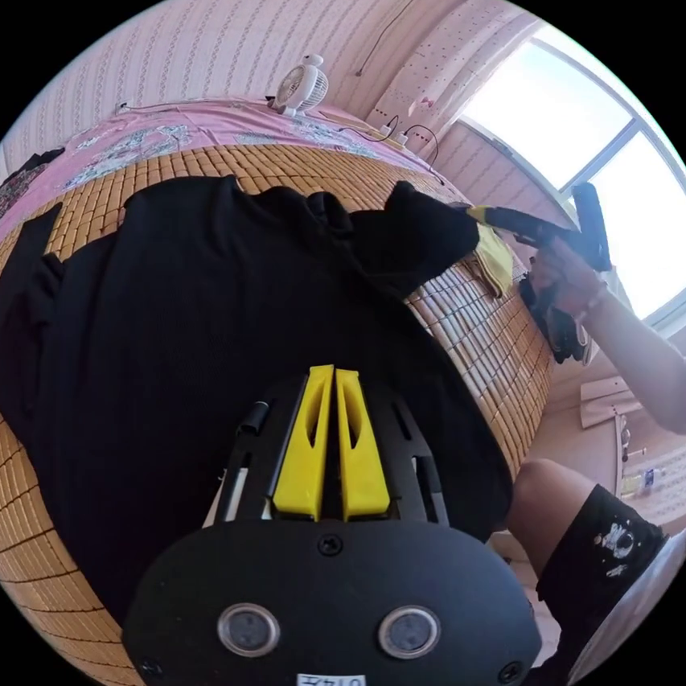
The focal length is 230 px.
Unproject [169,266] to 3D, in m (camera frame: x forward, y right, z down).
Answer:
(0.192, -0.182, -0.086)

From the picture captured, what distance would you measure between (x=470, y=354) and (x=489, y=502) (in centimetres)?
22.1

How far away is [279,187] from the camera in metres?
0.295

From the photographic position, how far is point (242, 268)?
0.229 metres

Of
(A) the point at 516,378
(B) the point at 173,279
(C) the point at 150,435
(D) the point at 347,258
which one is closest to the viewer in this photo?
(C) the point at 150,435

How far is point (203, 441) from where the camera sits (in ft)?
0.466

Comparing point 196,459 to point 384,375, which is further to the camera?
point 384,375

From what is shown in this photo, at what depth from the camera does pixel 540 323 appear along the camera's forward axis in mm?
563

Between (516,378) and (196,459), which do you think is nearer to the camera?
(196,459)

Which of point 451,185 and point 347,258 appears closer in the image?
point 347,258

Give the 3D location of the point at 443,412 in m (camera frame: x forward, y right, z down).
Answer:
(0.244, 0.119, 0.079)

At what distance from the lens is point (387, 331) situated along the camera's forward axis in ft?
0.865

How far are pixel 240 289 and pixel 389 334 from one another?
0.173m

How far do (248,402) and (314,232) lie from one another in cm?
23.5

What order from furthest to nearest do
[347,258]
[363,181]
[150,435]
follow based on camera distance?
1. [363,181]
2. [347,258]
3. [150,435]

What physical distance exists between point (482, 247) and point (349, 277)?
1.345 feet

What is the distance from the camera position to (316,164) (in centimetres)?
44.8

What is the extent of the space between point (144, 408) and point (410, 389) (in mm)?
256

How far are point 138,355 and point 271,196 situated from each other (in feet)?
0.928

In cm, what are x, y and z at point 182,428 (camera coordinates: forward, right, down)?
(13.9, -12.4, 6.3)

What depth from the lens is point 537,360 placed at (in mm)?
457

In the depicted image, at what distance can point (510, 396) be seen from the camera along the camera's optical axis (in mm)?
334

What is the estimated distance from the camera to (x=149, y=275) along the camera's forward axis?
0.580ft
